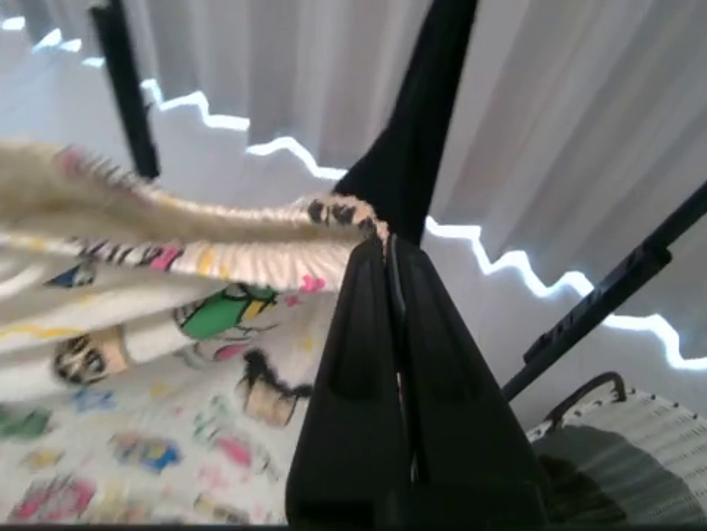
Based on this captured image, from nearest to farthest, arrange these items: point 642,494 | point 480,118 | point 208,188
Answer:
point 642,494, point 480,118, point 208,188

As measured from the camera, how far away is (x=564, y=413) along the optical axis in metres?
0.670

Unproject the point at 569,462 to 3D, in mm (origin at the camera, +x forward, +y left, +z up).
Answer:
(970, -444, -404)

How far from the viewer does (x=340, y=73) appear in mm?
1249

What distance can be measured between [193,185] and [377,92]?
1.994 ft

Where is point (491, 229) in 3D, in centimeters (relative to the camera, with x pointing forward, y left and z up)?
(140.8, -40.7, 10.6)

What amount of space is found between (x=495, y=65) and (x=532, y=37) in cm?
9.6

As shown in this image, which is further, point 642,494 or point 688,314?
point 688,314

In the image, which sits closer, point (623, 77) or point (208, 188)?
point (623, 77)

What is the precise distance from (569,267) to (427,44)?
1.100 metres

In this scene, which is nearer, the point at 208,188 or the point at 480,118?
the point at 480,118

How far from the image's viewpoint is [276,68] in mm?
1322

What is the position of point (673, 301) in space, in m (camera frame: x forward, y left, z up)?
(1.276, -0.864, -0.098)

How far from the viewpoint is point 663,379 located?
1.320 meters

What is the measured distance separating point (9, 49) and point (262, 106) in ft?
3.188

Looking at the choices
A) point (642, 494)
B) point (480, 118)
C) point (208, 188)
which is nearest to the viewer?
point (642, 494)

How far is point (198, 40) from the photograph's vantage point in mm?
1380

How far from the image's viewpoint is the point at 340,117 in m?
1.356

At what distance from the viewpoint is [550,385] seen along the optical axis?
123.8 centimetres

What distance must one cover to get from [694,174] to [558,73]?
1.211 ft

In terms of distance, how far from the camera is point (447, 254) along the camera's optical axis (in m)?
1.404

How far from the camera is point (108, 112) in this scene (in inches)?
59.69

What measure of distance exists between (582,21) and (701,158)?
15.41 inches
